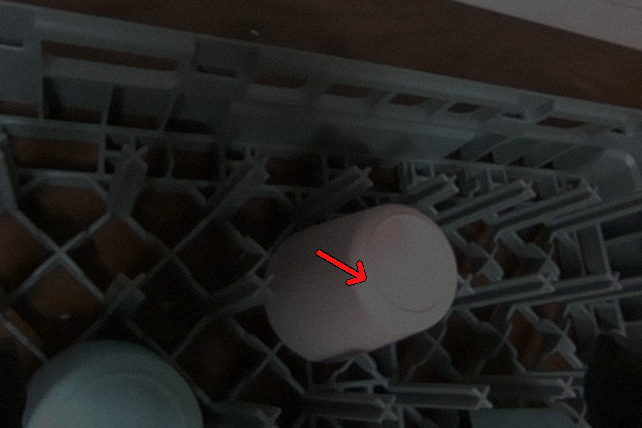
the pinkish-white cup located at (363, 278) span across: 6 centimeters
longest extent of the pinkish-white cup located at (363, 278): 10 centimeters
